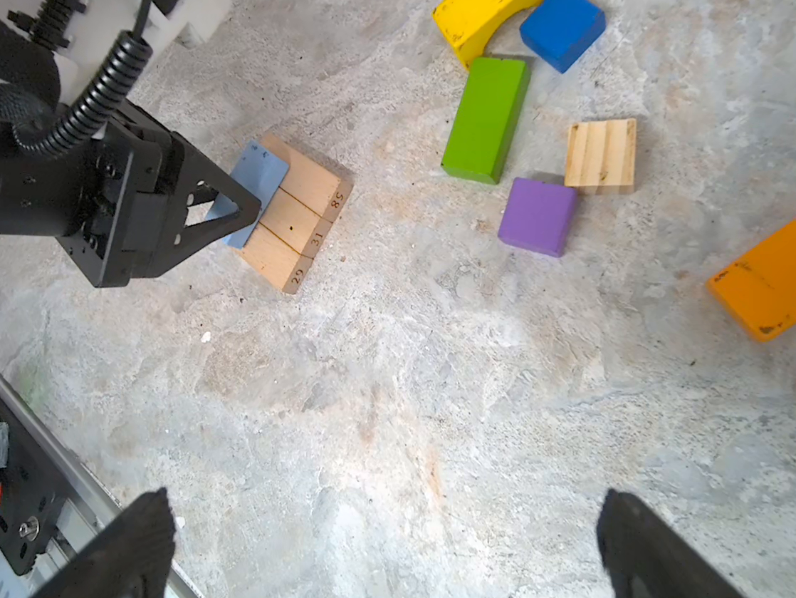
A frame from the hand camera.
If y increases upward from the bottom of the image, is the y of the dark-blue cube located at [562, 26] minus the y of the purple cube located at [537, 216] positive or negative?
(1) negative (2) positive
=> 2
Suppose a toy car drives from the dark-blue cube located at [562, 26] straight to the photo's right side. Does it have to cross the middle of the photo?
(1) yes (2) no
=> 2
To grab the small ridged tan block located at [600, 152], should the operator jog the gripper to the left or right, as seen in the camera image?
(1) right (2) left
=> 1
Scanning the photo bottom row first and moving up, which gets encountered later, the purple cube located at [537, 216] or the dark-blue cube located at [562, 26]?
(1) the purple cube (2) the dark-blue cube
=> 2
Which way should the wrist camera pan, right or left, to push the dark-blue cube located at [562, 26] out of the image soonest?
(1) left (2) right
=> 1
